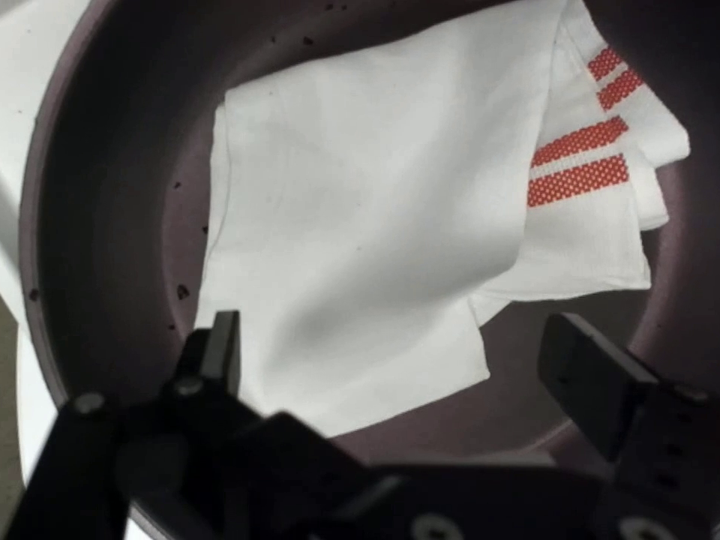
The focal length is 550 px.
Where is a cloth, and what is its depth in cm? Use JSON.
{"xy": [412, 211], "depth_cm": 23.0}
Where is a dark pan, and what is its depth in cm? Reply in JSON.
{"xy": [159, 53], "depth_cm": 23.8}
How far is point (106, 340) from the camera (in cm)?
24.8
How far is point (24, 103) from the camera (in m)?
0.269
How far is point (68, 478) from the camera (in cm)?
8.7
